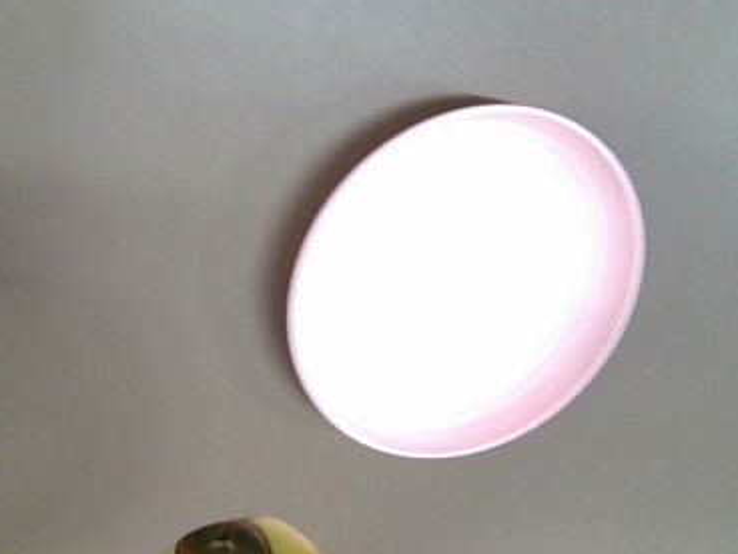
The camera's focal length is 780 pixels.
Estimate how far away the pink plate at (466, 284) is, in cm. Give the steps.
Physical span ~ 19.6 cm
Opposite edges: (328, 419), (602, 145)
Span in pixels = sqrt((602 - 328)**2 + (419 - 145)**2) = 387 px
Distance = focal length * physical span / span in pixels = 780 * 19.6 / 387 = 39.5 cm
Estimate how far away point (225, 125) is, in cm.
35.1
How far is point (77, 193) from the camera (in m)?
0.35
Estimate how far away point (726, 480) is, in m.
0.55
